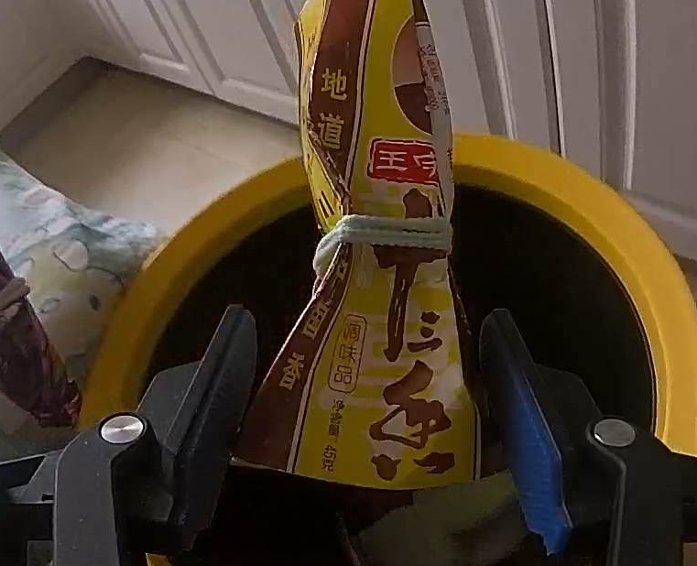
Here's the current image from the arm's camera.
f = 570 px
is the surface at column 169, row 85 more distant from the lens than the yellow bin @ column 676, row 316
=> Yep.
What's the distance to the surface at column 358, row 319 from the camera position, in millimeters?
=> Roughly 106 millimeters from the viewpoint.
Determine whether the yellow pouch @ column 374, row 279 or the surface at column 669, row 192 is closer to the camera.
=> Should be the yellow pouch @ column 374, row 279.
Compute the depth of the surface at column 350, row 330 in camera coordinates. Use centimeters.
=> Looks like 10.6 centimeters.
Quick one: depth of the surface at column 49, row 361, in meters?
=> Maybe 0.168 meters.
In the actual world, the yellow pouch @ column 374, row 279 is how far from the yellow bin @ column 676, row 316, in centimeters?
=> Just about 14.6 centimeters.
